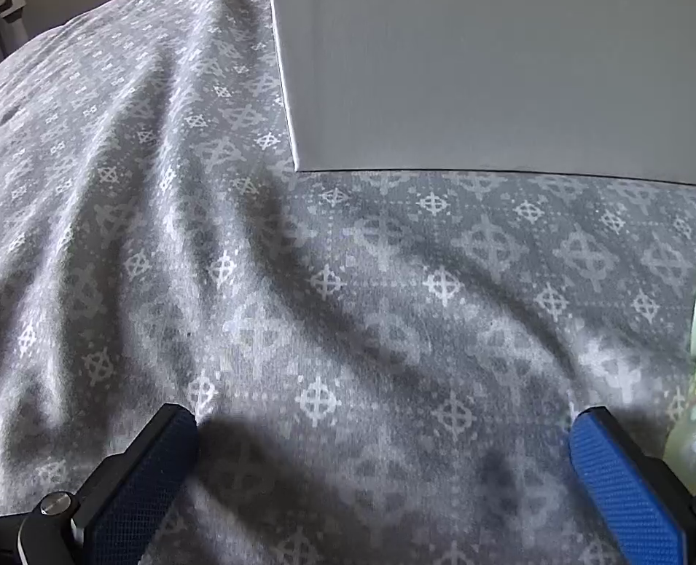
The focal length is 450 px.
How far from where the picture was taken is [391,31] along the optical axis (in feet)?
0.527

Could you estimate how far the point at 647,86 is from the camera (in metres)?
0.153

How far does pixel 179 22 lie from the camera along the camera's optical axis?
1.067 ft

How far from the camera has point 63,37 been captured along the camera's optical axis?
38.0cm

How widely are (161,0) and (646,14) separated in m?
0.451

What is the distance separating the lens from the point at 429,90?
0.178m

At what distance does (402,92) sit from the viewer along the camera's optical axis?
0.595ft

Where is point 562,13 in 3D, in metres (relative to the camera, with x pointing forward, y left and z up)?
(0.139, -0.081, 0.106)

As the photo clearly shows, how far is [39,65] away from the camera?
0.331m

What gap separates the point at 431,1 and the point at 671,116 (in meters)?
0.125

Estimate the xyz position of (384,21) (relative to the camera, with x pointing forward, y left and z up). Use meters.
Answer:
(0.157, -0.013, 0.103)

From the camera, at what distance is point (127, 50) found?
1.000 ft

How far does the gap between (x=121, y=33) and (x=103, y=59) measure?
1.97 inches

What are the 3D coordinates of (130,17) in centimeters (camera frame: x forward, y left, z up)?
(36.0, 22.4, 26.4)

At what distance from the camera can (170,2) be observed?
36.9 centimetres
